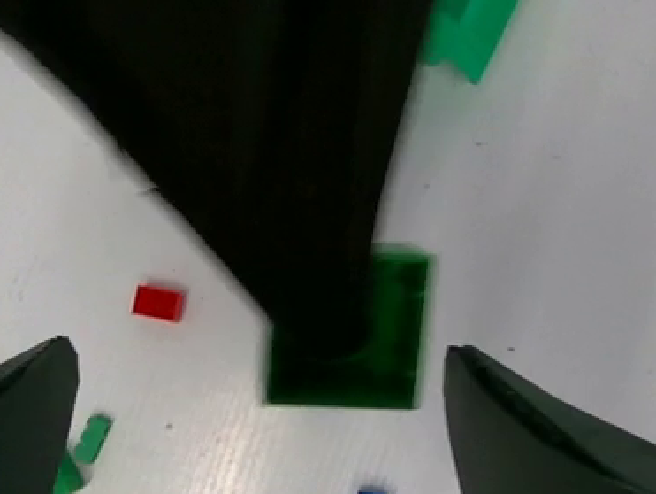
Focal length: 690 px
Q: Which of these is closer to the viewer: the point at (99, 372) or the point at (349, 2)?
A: the point at (349, 2)
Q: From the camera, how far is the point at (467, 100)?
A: 37.5 centimeters
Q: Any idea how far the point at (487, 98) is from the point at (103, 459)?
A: 28.0 centimeters
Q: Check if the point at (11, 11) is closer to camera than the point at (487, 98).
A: yes
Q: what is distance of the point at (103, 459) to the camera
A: 35.7 centimeters
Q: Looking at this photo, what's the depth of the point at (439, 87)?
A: 37.7 centimeters
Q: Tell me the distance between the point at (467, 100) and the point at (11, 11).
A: 31.2 centimeters
